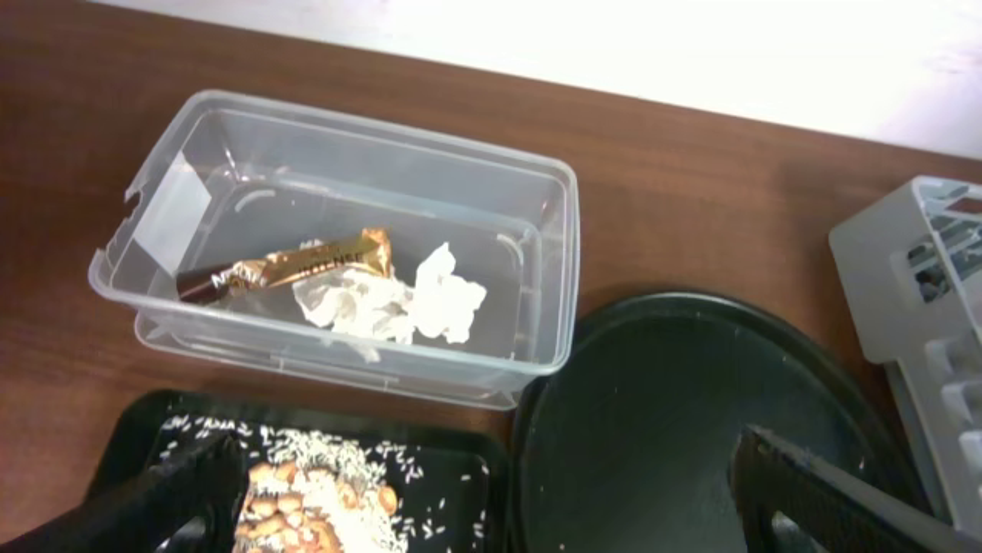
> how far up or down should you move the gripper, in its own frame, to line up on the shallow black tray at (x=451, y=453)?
Down 22.6 cm.
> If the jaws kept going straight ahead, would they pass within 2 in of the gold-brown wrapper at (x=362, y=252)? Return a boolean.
False
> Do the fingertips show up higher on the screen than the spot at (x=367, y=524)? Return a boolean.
True.
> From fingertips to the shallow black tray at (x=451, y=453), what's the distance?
About 31.8 cm.
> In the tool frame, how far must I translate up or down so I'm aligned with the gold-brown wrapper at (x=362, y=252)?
Down 8.7 cm.
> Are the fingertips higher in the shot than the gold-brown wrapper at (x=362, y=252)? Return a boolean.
False.
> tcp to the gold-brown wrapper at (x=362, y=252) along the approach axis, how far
About 30.1 cm.
